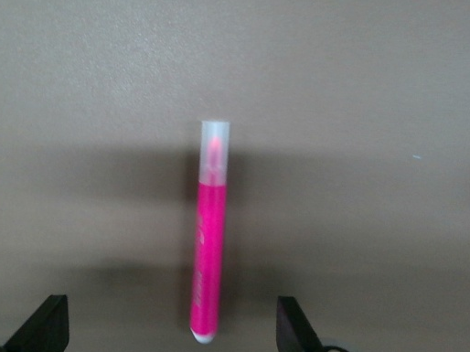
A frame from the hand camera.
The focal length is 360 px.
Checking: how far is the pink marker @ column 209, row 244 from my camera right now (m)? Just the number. 0.203
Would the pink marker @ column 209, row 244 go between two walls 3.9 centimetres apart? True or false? true
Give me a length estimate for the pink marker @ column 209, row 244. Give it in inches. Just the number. 5.2
